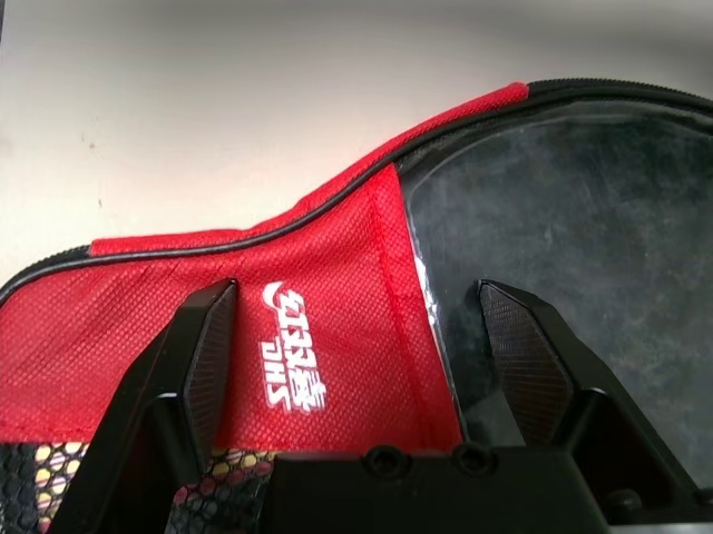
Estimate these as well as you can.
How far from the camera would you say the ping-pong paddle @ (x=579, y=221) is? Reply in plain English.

From the viewpoint of this photo, the ping-pong paddle @ (x=579, y=221) is 126 mm away.

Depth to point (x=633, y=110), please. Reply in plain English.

The distance between the lens and point (x=633, y=110) is 134 mm.

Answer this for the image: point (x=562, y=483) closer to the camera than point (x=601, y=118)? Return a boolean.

True

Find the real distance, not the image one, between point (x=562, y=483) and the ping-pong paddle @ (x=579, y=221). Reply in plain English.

The estimated distance from the ping-pong paddle @ (x=579, y=221) to point (x=562, y=483) is 87 mm.

